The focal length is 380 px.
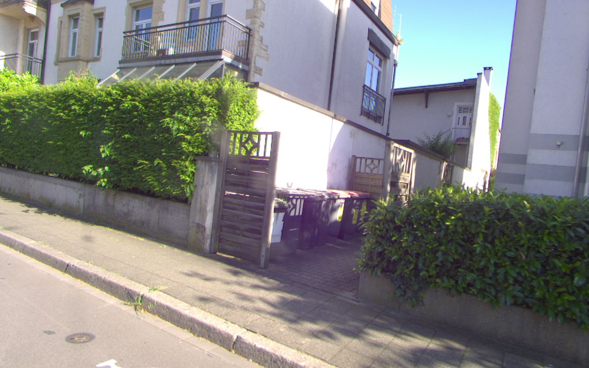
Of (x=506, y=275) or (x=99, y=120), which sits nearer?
(x=506, y=275)

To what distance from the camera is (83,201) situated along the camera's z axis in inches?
305

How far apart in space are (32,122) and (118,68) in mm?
8236

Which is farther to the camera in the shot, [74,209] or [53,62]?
[53,62]

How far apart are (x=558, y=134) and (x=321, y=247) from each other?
5.32m

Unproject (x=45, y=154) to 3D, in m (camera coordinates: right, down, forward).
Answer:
(-5.41, -0.61, 8.46)

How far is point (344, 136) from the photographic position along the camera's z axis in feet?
30.3

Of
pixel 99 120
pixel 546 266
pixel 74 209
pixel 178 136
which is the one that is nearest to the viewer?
pixel 546 266

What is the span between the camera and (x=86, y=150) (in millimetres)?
7525

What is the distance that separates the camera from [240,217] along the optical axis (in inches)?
218

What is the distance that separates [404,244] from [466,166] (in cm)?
2508

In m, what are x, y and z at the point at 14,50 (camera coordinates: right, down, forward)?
(-15.24, -7.03, 21.27)

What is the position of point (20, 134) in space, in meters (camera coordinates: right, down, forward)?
(-6.33, -1.10, 9.01)

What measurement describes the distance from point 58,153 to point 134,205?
8.78 ft

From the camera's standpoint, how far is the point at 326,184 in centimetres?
866

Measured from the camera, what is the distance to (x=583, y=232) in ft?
10.5

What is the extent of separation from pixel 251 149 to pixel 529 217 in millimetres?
3650

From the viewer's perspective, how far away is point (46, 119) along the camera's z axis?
840 cm

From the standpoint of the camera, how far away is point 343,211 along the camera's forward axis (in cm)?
803

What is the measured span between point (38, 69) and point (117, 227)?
17.4m

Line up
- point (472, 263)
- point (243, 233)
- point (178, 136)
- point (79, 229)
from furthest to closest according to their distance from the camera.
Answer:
point (79, 229) → point (178, 136) → point (243, 233) → point (472, 263)

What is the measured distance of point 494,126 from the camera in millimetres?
33201

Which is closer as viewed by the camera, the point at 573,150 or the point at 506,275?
the point at 506,275
